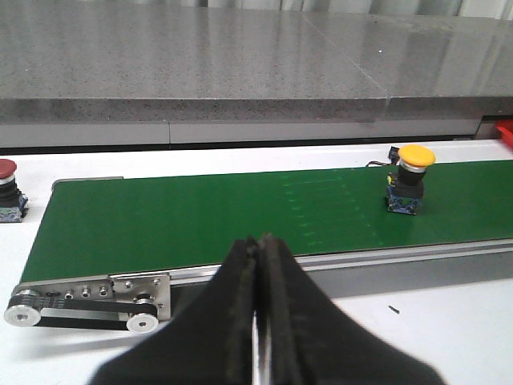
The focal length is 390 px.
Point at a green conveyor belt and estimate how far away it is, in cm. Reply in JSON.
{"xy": [113, 226], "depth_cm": 41.0}
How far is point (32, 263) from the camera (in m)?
0.36
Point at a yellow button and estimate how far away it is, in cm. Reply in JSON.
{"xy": [415, 156], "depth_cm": 44.5}
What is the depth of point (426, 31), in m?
1.07
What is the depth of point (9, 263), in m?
0.45
